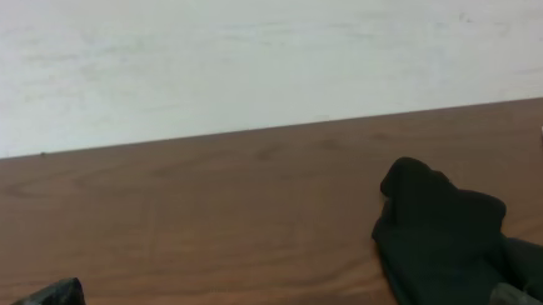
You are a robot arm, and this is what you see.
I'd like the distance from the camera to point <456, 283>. Approximately 28.1 cm.
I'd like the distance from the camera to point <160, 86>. Approximately 58.9 cm.
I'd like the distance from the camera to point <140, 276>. Approximately 36.3 cm.
